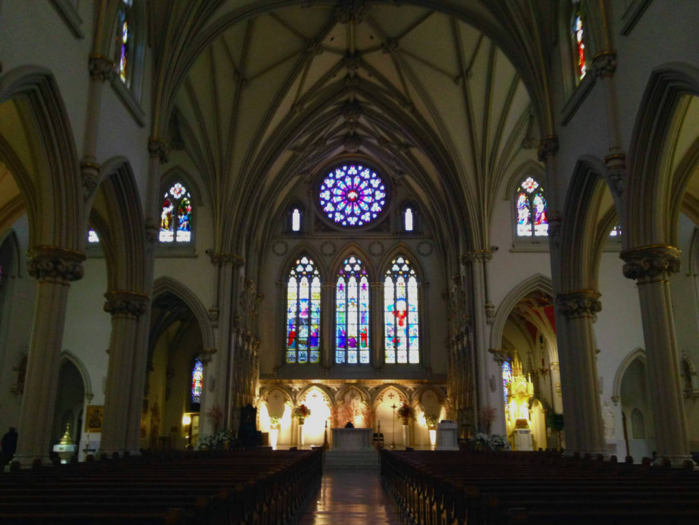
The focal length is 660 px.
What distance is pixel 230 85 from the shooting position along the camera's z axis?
2591 centimetres

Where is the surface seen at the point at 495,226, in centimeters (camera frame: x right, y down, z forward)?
(629, -152, 2820)

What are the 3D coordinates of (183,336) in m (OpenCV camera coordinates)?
(-9.52, 4.28, 37.75)

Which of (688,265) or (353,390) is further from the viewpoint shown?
(353,390)

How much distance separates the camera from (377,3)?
22344 mm

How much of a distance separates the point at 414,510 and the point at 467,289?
18.3 m

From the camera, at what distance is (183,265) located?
1106 inches

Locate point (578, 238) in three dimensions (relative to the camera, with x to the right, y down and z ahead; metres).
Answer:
(5.69, -0.59, 16.30)

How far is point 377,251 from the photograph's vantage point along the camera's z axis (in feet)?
127

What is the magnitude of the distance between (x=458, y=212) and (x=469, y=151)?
2833 millimetres

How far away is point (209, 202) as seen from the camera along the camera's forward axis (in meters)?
28.4

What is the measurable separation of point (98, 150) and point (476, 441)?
58.7 feet

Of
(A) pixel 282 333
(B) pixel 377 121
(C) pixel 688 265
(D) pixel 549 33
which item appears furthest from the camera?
(A) pixel 282 333

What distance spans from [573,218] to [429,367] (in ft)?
70.8

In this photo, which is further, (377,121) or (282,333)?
(282,333)

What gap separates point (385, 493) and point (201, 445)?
11462 mm

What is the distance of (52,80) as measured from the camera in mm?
12133

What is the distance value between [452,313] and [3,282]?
2090cm

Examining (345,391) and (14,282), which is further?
(345,391)

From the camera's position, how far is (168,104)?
59.9 feet

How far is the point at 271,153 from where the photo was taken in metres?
28.9

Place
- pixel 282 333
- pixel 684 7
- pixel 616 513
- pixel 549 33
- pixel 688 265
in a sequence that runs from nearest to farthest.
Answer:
pixel 616 513, pixel 684 7, pixel 549 33, pixel 688 265, pixel 282 333

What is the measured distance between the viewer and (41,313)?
12719 mm
